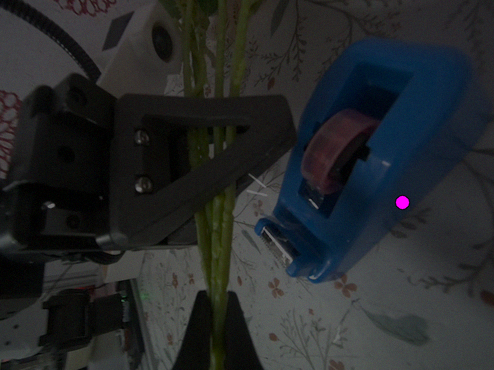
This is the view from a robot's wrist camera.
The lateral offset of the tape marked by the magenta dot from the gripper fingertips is 84 millimeters right.
